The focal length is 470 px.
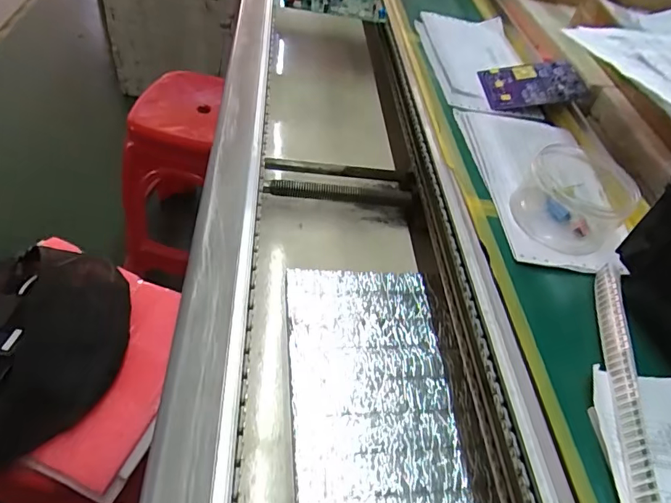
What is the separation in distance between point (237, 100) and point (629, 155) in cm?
47.4

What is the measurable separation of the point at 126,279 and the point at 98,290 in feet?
0.147

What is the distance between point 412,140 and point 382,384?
0.300m

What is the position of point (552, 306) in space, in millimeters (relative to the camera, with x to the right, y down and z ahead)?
(184, 47, 396)

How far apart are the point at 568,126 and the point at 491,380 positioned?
1.284 ft

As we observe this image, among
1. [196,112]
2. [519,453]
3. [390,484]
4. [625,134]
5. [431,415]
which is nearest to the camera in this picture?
[519,453]

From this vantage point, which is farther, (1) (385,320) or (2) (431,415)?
(1) (385,320)

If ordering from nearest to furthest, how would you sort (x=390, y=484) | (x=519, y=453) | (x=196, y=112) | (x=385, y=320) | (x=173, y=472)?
(x=173, y=472), (x=519, y=453), (x=390, y=484), (x=385, y=320), (x=196, y=112)

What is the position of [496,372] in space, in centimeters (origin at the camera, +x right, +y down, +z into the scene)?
(12.2, 9.2, 35.3)

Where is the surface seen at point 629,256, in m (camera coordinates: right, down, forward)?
(0.247, 0.004, 0.393)

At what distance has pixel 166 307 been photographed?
24.37 inches

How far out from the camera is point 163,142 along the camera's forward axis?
94.3 cm

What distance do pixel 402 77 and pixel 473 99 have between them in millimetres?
112

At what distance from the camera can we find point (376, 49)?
0.919 meters

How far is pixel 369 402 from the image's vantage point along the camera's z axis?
416 millimetres

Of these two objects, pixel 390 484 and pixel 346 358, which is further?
pixel 346 358

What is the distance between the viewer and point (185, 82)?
1.057 meters

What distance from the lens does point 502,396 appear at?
0.340m

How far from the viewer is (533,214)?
1.515ft

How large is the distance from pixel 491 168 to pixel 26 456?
1.927 ft

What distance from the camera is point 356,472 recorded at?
376 millimetres

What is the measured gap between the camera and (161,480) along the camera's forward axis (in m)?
0.252

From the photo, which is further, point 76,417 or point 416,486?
point 76,417
